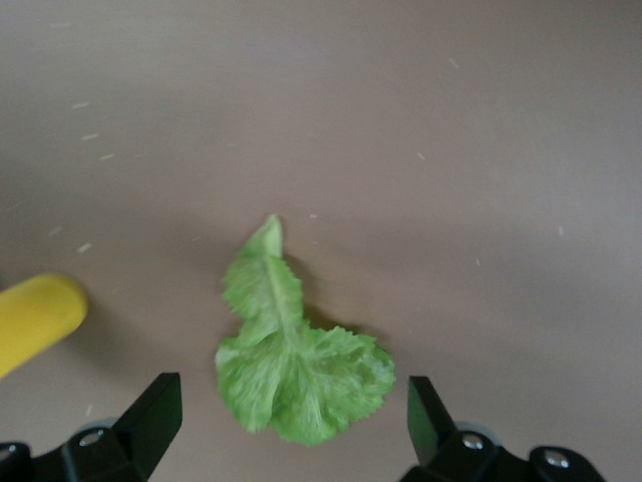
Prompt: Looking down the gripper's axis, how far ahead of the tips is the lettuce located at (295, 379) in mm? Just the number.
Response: 110

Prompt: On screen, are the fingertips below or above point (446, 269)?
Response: below

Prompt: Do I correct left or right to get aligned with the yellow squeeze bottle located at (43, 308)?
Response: left

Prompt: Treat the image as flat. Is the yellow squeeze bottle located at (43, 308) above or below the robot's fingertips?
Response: above

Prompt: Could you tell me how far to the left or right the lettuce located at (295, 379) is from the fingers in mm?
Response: left: 8

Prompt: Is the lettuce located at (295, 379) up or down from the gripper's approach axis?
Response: down

